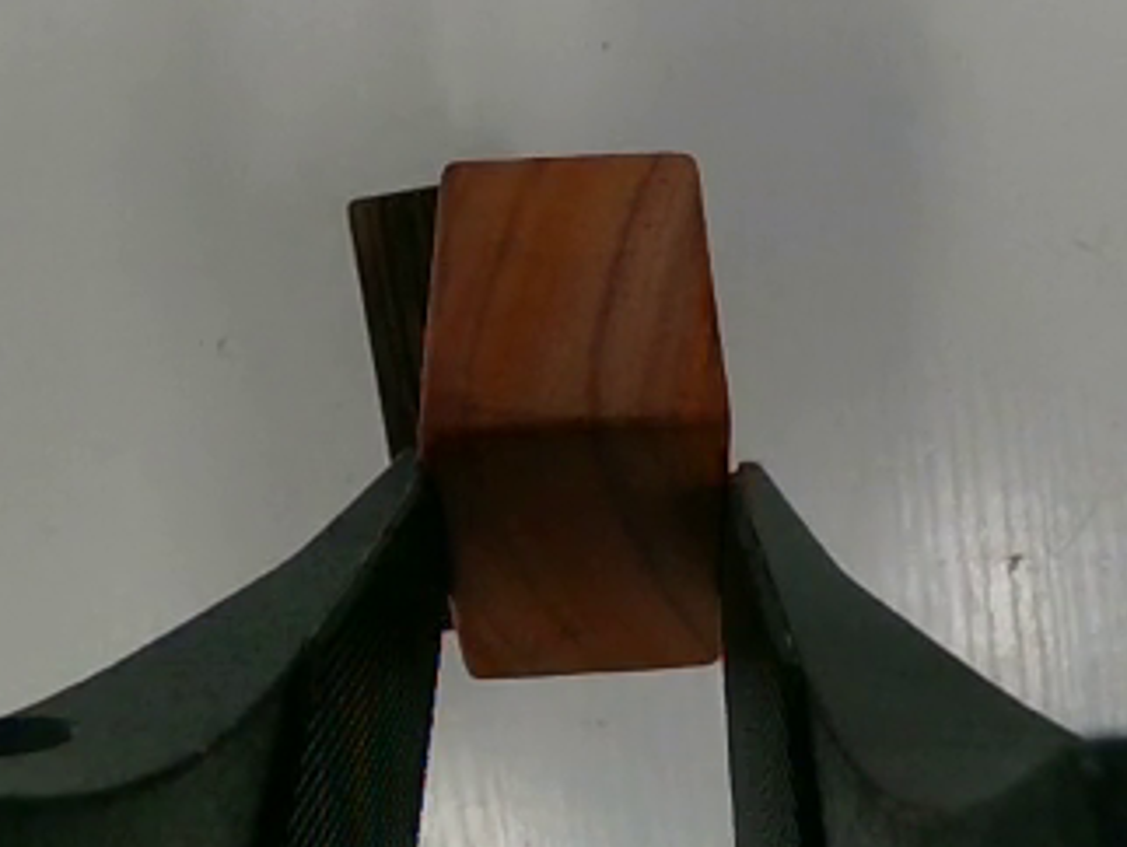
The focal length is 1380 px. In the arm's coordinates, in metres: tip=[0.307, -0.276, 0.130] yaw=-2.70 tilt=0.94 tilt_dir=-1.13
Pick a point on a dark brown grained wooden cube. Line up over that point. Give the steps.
Dark brown grained wooden cube: pixel (579, 397)
Going straight down, the gripper lands at: (584, 489)
Error right in the picture ≈ 0.000 m
Error up in the picture ≈ 0.010 m
Picture right, in the arm's axes = (cos(yaw), sin(yaw)) = (cos(-2.70), sin(-2.70)) = (-0.904, -0.427)
Picture up, in the arm's axes = (-sin(yaw), cos(yaw)) = (0.427, -0.904)
Move = error right × picture right + error up × picture up = 0.000 × (-0.904, -0.427) + 0.010 × (0.427, -0.904) = (0.004, -0.009) m
New position = tip + move = (0.307, -0.276) + (0.004, -0.009) = (0.311, -0.285) m
Distance to move = √(0.004² + (-0.009)²) = 0.010 m
Lined up before moving (within 0.02 m)? 0.010 < 0.02, so yes
